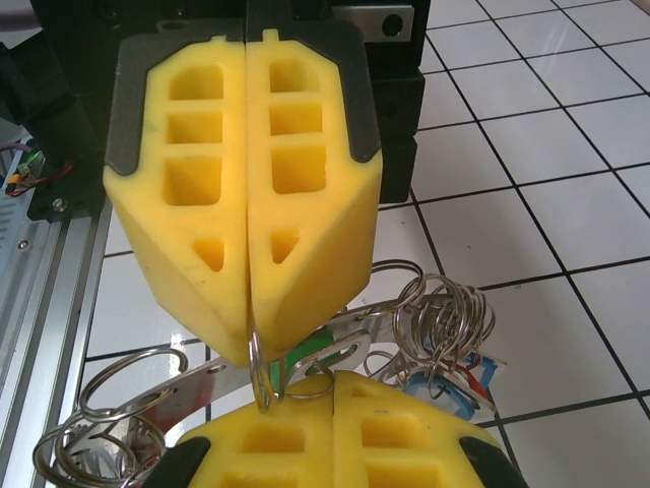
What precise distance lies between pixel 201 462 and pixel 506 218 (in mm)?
365

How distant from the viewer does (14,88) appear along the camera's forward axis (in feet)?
1.106

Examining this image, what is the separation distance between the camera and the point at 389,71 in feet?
0.398

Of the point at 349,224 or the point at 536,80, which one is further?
the point at 536,80

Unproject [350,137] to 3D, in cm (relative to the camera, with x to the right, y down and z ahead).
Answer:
(0.5, -2.1, 7.5)

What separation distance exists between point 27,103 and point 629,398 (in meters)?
0.534

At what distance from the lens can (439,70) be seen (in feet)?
1.640

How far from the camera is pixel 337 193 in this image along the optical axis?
7.0 centimetres

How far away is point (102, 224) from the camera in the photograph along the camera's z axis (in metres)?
0.394

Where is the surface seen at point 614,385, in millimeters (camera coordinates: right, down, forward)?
(205, 97, 281)

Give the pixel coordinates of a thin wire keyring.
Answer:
(262, 374)

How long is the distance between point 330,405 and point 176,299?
34mm

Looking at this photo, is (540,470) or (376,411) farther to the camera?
(540,470)

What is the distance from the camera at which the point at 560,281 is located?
328 mm

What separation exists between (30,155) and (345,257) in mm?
519

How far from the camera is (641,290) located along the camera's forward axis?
31.9 cm

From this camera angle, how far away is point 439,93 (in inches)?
18.67

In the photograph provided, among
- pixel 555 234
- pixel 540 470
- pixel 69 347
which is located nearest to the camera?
pixel 540 470
